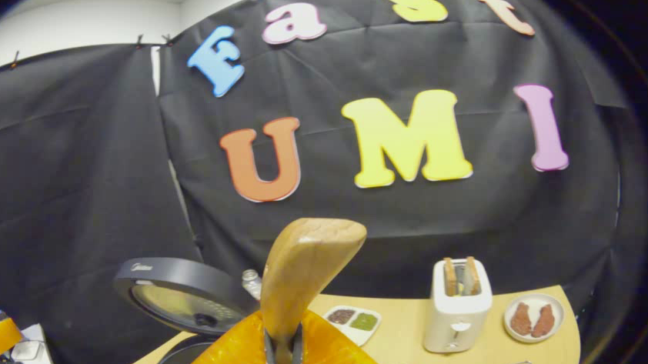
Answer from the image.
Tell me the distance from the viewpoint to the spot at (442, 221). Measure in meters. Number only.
0.695

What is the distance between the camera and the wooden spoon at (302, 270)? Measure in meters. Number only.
0.088

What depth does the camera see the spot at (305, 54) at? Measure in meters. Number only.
0.771

